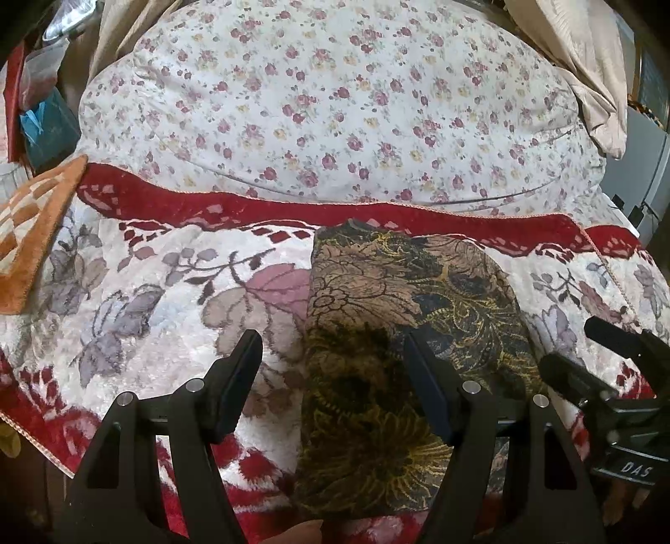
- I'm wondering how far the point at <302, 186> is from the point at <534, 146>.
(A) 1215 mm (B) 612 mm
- B
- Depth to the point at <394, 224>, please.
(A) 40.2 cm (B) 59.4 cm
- A
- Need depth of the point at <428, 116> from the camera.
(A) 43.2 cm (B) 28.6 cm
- A
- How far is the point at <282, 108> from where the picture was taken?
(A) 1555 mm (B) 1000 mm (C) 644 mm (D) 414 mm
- D
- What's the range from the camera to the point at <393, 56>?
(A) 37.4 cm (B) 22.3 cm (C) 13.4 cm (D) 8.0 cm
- A
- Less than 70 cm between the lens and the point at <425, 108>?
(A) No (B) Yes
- B
